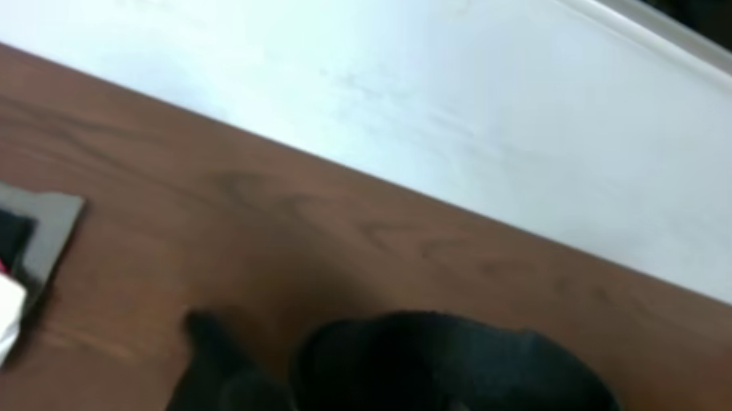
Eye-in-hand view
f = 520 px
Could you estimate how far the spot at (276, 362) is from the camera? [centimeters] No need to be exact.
58 cm
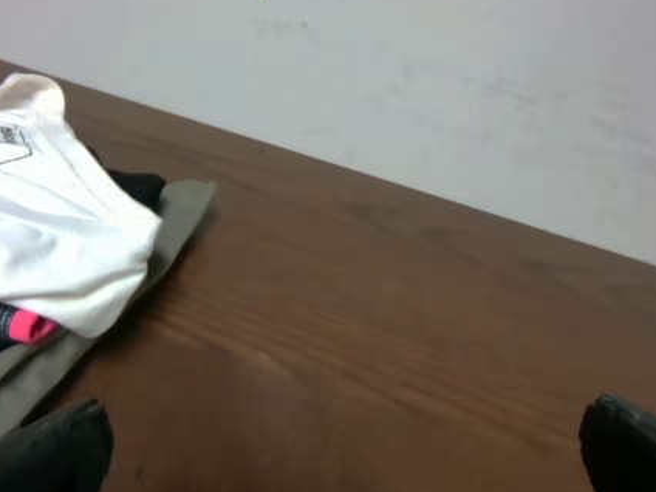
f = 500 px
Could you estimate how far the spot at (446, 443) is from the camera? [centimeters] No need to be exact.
31 cm
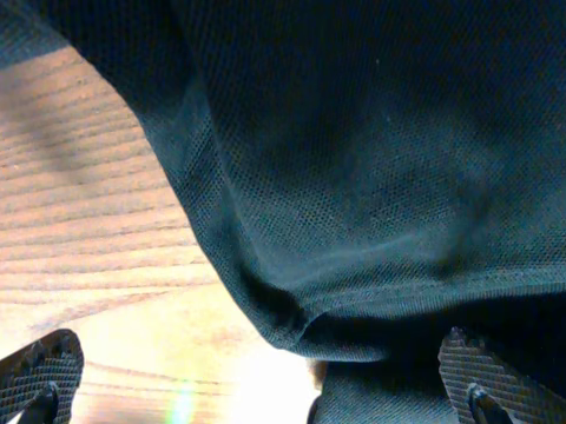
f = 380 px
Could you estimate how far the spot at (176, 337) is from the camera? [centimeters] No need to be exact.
16 cm
